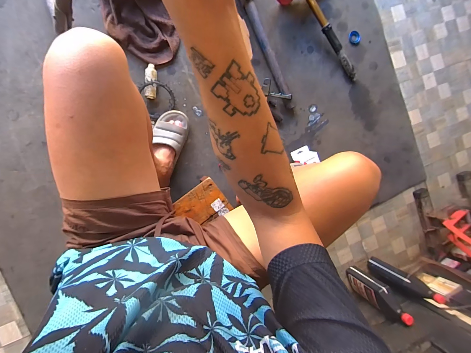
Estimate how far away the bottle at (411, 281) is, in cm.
90.2
